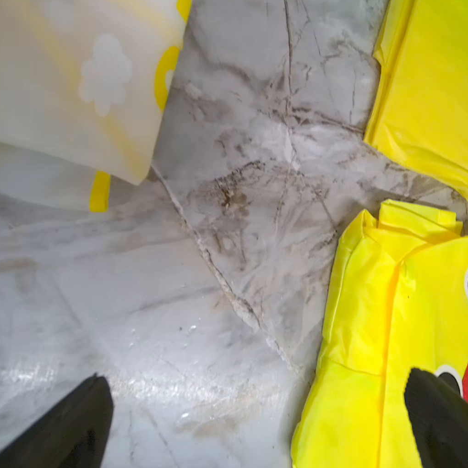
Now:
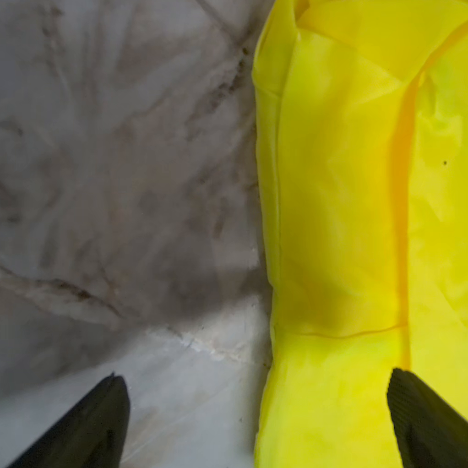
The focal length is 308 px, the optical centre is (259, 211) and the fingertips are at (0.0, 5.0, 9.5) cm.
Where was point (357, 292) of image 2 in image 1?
[365, 348]
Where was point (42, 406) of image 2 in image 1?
[215, 359]
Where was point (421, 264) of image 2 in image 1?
[394, 342]
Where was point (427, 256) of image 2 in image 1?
[397, 338]
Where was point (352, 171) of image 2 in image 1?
[373, 288]
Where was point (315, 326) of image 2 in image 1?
[342, 360]
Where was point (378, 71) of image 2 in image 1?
[387, 255]
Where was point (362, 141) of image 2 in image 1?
[378, 278]
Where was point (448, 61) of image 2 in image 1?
[412, 258]
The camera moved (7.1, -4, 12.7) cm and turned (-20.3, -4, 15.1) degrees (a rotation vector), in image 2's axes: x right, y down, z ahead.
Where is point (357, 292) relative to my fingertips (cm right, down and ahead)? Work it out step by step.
Same point in image 1: (365, 348)
Lens distortion: small, but non-square pixels can throw off triangulation
Estimated depth ≈ 10.0 cm
Right of the camera = (x − centre x) × depth ÷ focal length = (357 − 259) × 10.0 ÷ 308 = 3.2 cm
Down from the camera = (y − centre y) × depth ÷ focal length = (292 − 211) × 10.0 ÷ 308 = 2.6 cm
From the fingertips = (right, down, depth) − fingertips = (3.2, 2.6, 10.0) − (0.0, 5.0, 9.5) = (3.2, -2.4, 0.5) cm
Between the fingers? no
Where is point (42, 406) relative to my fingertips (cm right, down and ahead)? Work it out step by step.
Same point in image 1: (215, 359)
Lens distortion: small
Without the rotation = (215, 359) rotated by (20.3, 4, -15.1) degrees = (262, 244)
Disparity in x = 262 − 42 = 220 px
Pixels from centre = 262 − 259 = 3 px
Depth = (focal length × move right − pixels from centre × move ahead) ÷ disparity = (308 × 7.1 − 3 × 12.7) ÷ 220 = (2186.8 − 38.1) ÷ 220 = 2148.7 ÷ 220 = 9.8 cm
Right of the camera ≈ -6.9 cm
Down from the camera ≈ 5.8 cm
From the fingertips = (right, down, depth) − fingertips = (-6.9, 5.8, 9.8) − (0.0, 5.0, 9.5) = (-6.9, 0.8, 0.3) cm
Between the fingers? no
